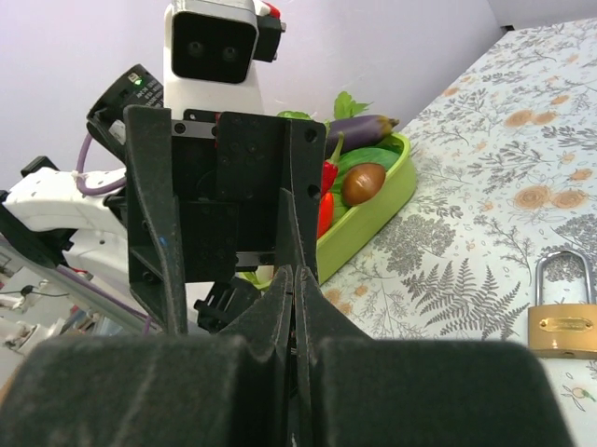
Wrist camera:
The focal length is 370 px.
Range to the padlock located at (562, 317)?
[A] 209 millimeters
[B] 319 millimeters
B
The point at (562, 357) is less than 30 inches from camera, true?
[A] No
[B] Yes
B
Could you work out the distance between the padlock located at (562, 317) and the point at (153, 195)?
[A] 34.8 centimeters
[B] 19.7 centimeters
A
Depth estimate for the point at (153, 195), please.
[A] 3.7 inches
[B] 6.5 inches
B
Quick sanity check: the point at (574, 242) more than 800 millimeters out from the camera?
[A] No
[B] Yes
A
